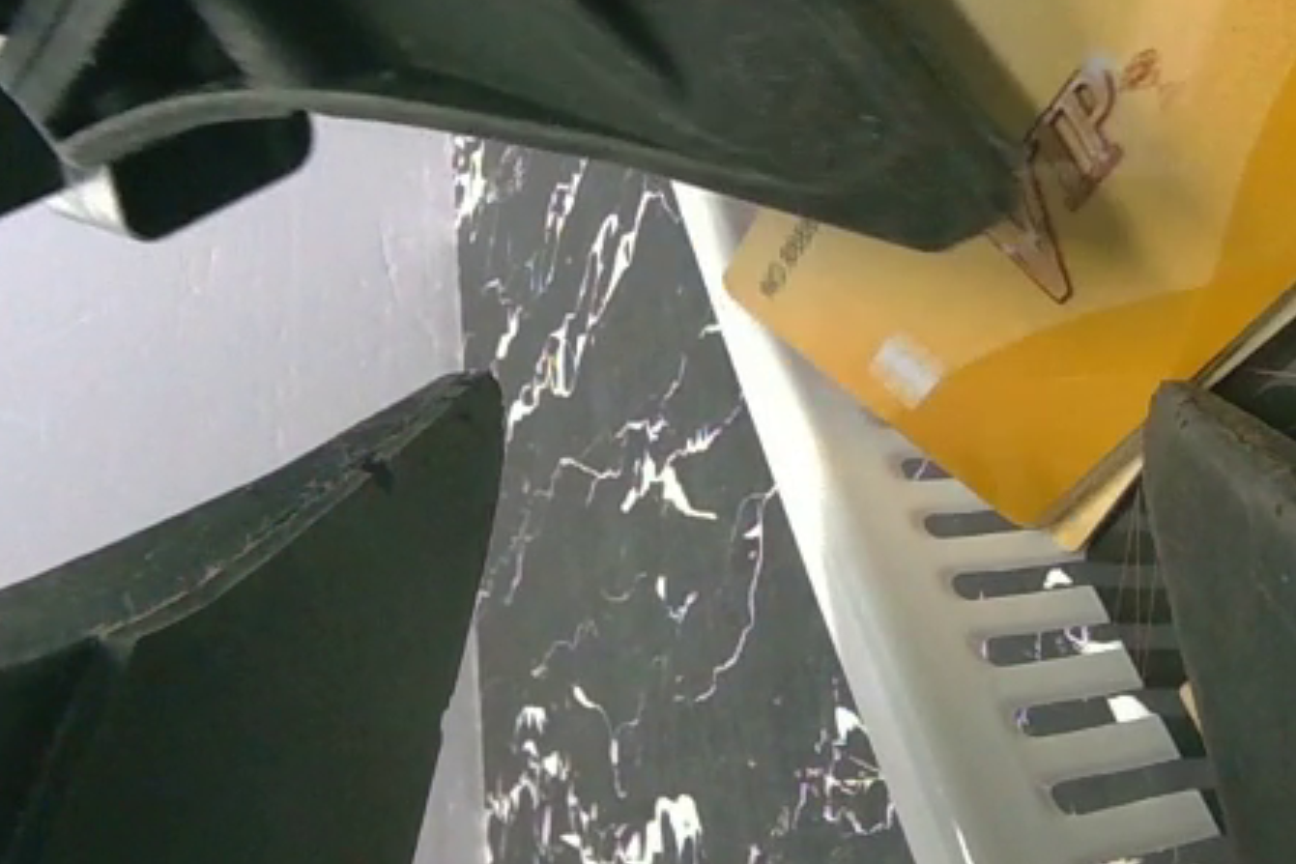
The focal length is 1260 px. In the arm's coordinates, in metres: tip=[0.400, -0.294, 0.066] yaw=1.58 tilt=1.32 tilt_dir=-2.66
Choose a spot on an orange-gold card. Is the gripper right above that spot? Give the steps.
Orange-gold card: pixel (1224, 105)
Spot straight below the gripper: (957, 408)
Offset right in the picture ≈ 0.044 m
Offset up in the picture ≈ 0.029 m
Picture right, in the arm's axes = (cos(yaw), sin(yaw)) = (cos(1.58), sin(1.58)) = (-0.009, 1.000)
Picture up, in the arm's axes = (-sin(yaw), cos(yaw)) = (-1.000, -0.009)
Move = offset right · picture right + offset up · picture up = 0.044 · (-0.009, 1.000) + 0.029 · (-1.000, -0.009) = (-0.029, 0.044) m
New position = tip + move = (0.400, -0.294) + (-0.029, 0.044) = (0.371, -0.250) m
Distance to move = √((-0.029)² + 0.044²) = 0.053 m
Lined up (within 0.02 m)? 0.053 ≥ 0.02, so no
